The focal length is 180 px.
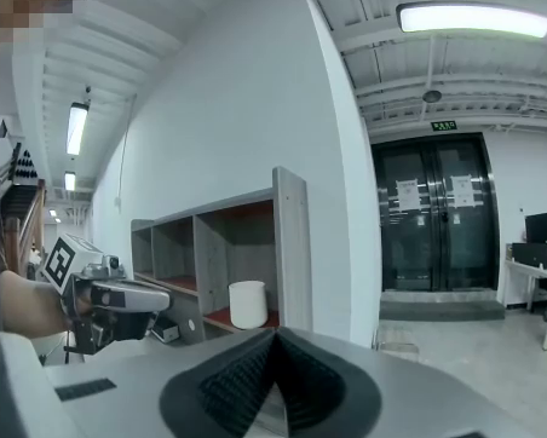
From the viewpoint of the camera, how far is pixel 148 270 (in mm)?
816

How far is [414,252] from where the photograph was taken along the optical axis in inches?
95.04

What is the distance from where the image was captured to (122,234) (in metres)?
1.397

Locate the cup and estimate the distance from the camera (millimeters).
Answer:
(247,304), 376 millimeters

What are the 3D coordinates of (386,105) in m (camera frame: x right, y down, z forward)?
(1.510, -1.567, 2.066)

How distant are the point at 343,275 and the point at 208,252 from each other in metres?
0.349

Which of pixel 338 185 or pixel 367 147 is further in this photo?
pixel 367 147

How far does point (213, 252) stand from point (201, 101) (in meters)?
0.724

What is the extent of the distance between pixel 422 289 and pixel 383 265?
2.519 ft

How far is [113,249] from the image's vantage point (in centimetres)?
167.7

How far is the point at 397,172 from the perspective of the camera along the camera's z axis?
265.1cm

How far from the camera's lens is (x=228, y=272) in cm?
52.3

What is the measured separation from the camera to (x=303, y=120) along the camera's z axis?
462 millimetres

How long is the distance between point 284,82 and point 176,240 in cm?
70.4

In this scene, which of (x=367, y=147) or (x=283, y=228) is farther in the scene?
(x=367, y=147)

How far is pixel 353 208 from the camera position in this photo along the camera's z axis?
1.489 ft

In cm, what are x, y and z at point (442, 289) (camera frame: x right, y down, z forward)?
(263.3, 103.1, 208.4)

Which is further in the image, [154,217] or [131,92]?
[131,92]
